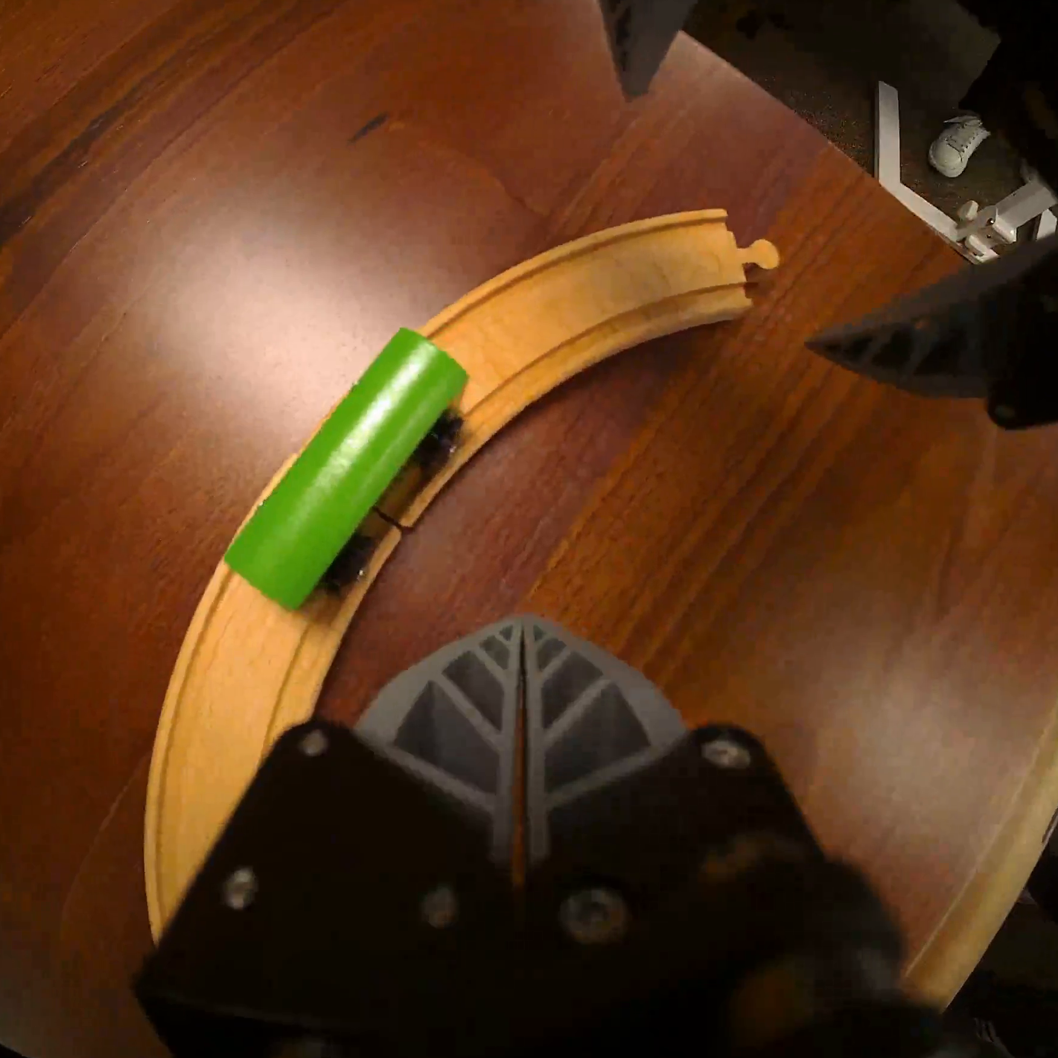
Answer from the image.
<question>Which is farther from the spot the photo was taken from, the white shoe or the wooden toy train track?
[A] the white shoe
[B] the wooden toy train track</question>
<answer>[A] the white shoe</answer>
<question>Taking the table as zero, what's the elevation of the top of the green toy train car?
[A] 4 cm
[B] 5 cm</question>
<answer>[A] 4 cm</answer>
